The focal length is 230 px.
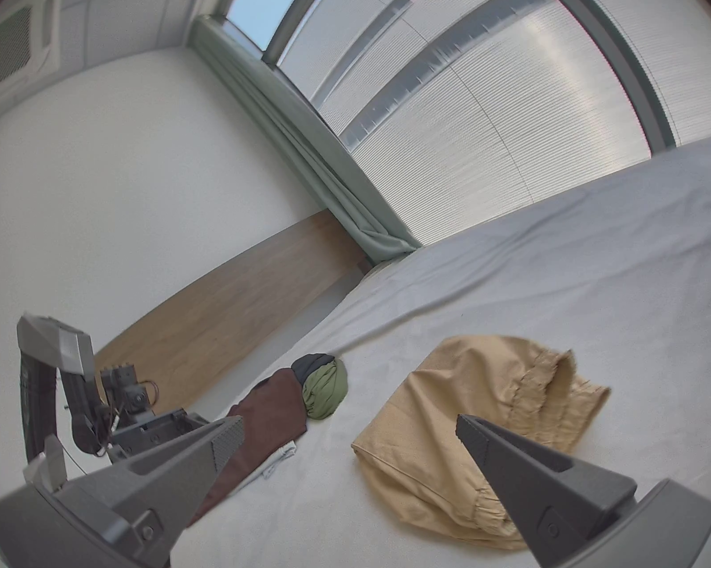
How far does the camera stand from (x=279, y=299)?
1.051 metres

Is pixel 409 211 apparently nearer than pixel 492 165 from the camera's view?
No

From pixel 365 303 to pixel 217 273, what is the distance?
0.662m

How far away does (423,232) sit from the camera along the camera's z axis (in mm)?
1222

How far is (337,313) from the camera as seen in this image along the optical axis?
988 millimetres

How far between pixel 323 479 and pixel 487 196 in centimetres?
118.5

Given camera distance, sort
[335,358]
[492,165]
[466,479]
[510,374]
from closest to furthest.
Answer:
[466,479], [510,374], [335,358], [492,165]

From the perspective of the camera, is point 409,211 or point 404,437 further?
point 409,211

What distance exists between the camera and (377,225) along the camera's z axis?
125.2cm

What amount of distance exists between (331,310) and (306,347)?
0.421 meters

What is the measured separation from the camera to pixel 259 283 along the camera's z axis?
3.338 ft

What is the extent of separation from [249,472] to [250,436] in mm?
78

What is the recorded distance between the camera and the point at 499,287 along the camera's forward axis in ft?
1.418

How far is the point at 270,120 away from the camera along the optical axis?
47.37 inches

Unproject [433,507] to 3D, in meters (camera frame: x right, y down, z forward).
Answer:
(0.073, 0.197, 0.143)

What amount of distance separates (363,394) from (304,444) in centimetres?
14.7

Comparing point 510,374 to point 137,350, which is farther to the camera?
point 137,350

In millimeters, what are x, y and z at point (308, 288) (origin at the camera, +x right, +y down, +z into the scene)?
(-241, 21, 1160)

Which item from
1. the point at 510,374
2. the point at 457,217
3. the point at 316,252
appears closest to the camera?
the point at 510,374

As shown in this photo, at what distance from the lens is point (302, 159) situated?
4.059 ft

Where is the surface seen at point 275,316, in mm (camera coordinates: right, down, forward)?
(-367, 147, 1011)

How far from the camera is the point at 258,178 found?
1207mm

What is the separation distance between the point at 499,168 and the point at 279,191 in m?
1.144
